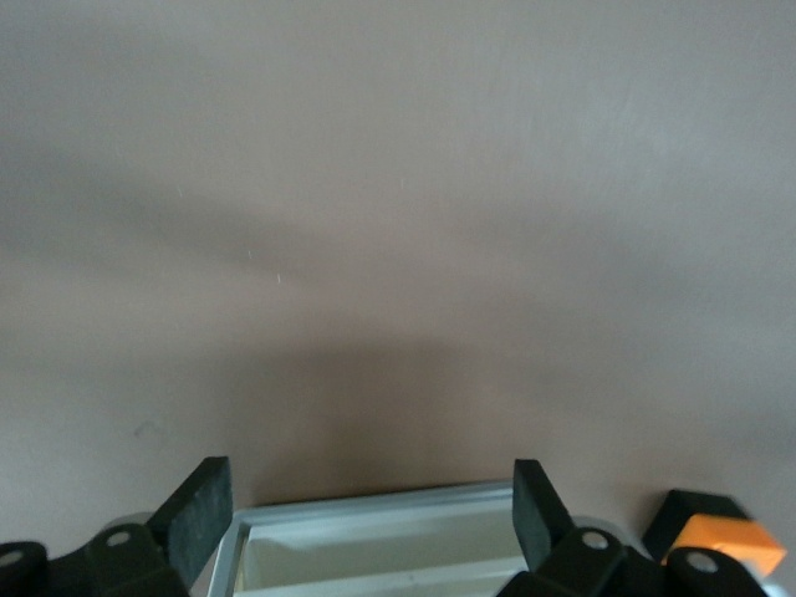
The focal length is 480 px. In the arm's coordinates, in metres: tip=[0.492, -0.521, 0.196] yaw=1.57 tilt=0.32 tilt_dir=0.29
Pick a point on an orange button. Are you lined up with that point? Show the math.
Orange button: pixel (739, 537)
Where the gripper would land: (360, 283)
Gap right in the image: about 0.319 m
Gap up in the image: about -0.237 m
Image right, in the arm's axes = (cos(yaw), sin(yaw)) = (cos(1.57), sin(1.57)) = (0.001, 1.000)
Image up, in the arm's axes = (-sin(yaw), cos(yaw)) = (-1.000, 0.001)
Move = gap right * image right + gap up * image up = 0.319 * (0.001, 1.000) + (-0.237) * (-1.000, 0.001) = (0.237, 0.319) m
Goal = tip + move = (0.492, -0.521) + (0.237, 0.319) = (0.729, -0.202) m
Distance to move = sqrt(0.237^2 + 0.319^2) = 0.397 m
Lined up (within 0.02 m)? 0.397 >= 0.02, so no
